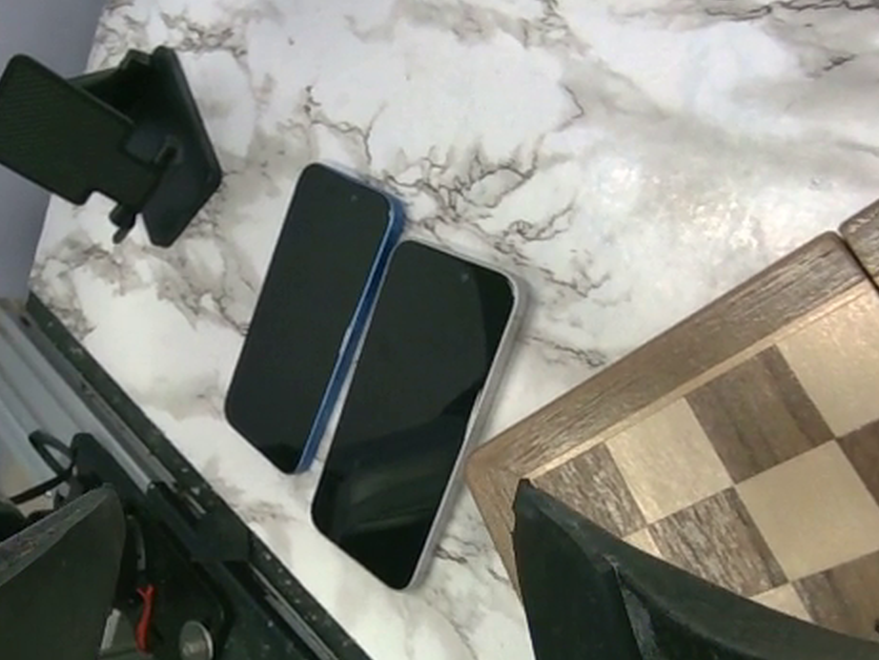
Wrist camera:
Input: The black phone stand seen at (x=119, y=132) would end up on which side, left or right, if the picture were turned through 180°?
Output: right
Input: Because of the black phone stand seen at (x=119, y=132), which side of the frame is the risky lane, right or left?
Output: left
